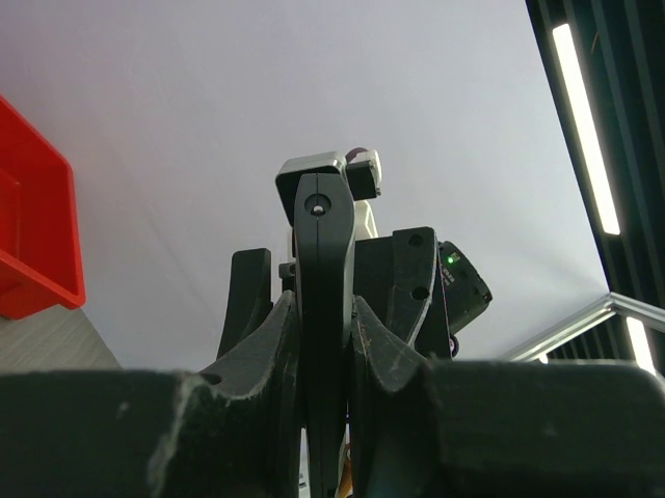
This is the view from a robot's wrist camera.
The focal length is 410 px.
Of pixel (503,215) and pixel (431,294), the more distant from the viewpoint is pixel (503,215).
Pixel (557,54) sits 187 centimetres from the camera.
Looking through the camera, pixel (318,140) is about 70 centimetres away.
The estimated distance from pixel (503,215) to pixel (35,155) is 81 centimetres.
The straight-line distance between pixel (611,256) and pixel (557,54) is 109 centimetres.
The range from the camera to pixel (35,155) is 59 centimetres.
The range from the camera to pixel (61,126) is 62 centimetres.
